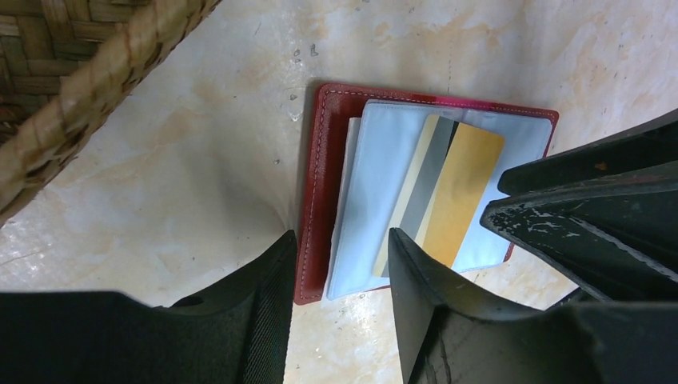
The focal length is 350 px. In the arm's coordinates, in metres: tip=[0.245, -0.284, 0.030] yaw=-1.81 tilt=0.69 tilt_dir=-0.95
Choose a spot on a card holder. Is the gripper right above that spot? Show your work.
Card holder: pixel (316, 184)
Going straight down, the gripper lands at: (335, 228)
Gap right in the image ≈ -0.007 m
Gap up in the image ≈ 0.021 m
Image right, in the arm's axes = (cos(yaw), sin(yaw)) = (cos(-1.81), sin(-1.81)) = (-0.237, -0.972)
Image up, in the arm's axes = (-sin(yaw), cos(yaw)) = (0.972, -0.237)
Move = gap right × image right + gap up × image up = -0.007 × (-0.237, -0.972) + 0.021 × (0.972, -0.237) = (0.022, 0.002) m
Target = tip + move = (0.245, -0.284) + (0.022, 0.002) = (0.267, -0.282) m
Distance to move = √(0.022² + 0.002²) = 0.022 m
Lined up (within 0.02 m)? 0.022 ≥ 0.02, so no
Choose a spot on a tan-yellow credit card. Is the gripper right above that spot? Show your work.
Tan-yellow credit card: pixel (467, 188)
Going straight down, the gripper lands at: (335, 228)
Gap right in the image ≈ 0.075 m
Gap up in the image ≈ 0.008 m
Image right, in the arm's axes = (cos(yaw), sin(yaw)) = (cos(-1.81), sin(-1.81)) = (-0.237, -0.972)
Image up, in the arm's axes = (-sin(yaw), cos(yaw)) = (0.972, -0.237)
Move = gap right × image right + gap up × image up = 0.075 × (-0.237, -0.972) + 0.008 × (0.972, -0.237) = (-0.010, -0.075) m
Target = tip + move = (0.245, -0.284) + (-0.010, -0.075) = (0.235, -0.359) m
Distance to move = √((-0.010)² + (-0.075)²) = 0.076 m
Lined up (within 0.02 m)? 0.076 ≥ 0.02, so no
